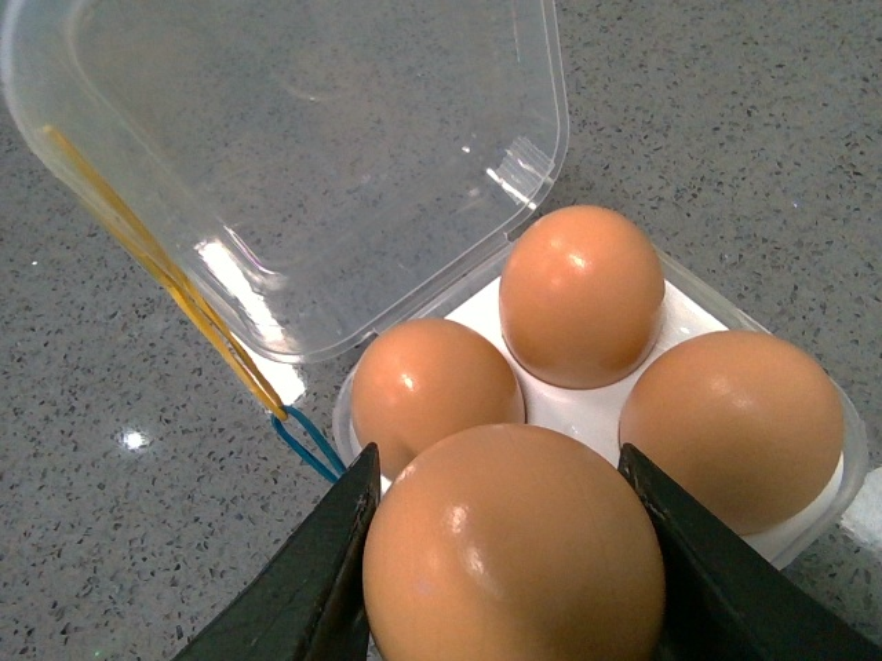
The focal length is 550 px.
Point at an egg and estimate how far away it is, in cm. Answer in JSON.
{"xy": [513, 547], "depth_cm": 6.4}
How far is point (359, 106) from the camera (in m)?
0.258
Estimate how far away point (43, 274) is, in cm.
24.7
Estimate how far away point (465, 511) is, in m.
0.067
